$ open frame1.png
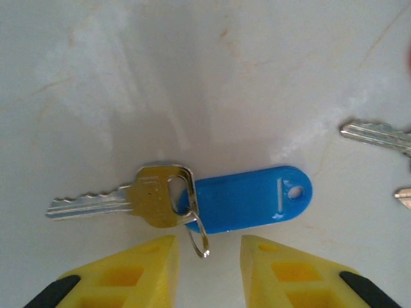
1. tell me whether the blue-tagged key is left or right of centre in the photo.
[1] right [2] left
1
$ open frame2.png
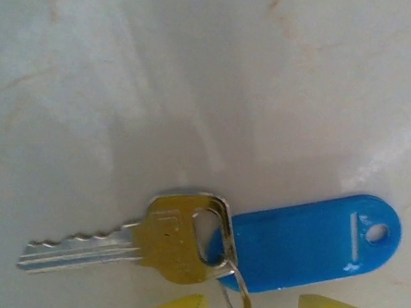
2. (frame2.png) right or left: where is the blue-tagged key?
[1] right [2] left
1
